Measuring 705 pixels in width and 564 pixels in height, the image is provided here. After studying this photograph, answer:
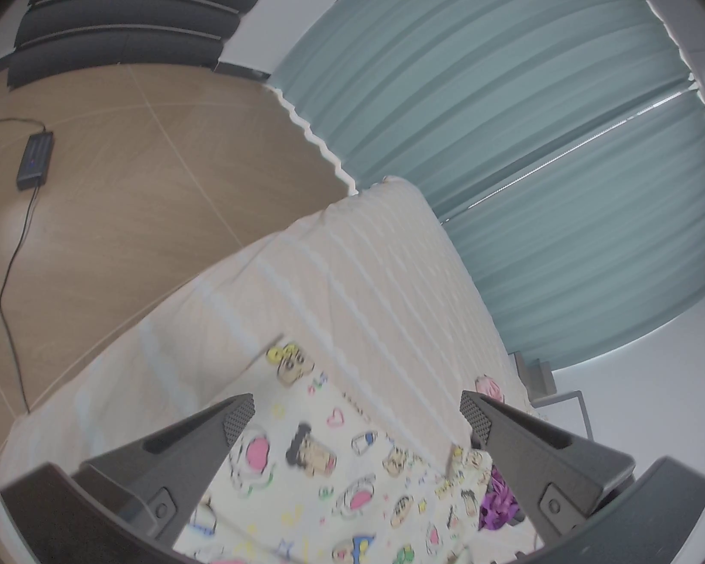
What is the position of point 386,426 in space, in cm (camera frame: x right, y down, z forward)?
(4.7, 20.0, 27.2)

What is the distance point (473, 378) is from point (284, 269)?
24.40 inches

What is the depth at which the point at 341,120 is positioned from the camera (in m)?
1.32

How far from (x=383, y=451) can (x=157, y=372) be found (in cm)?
27.4

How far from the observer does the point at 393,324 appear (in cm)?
38.9

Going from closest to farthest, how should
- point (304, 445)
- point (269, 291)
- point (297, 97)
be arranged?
1. point (304, 445)
2. point (269, 291)
3. point (297, 97)

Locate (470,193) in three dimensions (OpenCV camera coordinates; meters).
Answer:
(0.724, -0.553, 1.227)

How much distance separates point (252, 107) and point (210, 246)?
106.4 centimetres

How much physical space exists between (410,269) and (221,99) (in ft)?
4.41

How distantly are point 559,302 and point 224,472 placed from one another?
1966mm

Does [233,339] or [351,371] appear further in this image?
[351,371]

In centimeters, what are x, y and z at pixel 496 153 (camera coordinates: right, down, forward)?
(83.7, -75.6, 105.2)

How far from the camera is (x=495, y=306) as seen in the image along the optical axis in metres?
1.49

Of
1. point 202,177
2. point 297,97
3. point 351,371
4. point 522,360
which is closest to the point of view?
point 351,371

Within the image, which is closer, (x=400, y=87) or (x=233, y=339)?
(x=233, y=339)

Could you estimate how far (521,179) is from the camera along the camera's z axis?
40.57 inches

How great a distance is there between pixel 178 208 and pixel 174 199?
0.113 feet

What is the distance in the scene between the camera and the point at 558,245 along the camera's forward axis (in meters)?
1.10

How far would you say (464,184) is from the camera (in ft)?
4.00

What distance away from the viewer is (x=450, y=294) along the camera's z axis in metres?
0.71

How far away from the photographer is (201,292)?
0.21 m

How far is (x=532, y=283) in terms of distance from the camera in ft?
4.22

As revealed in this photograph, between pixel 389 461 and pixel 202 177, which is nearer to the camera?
pixel 389 461
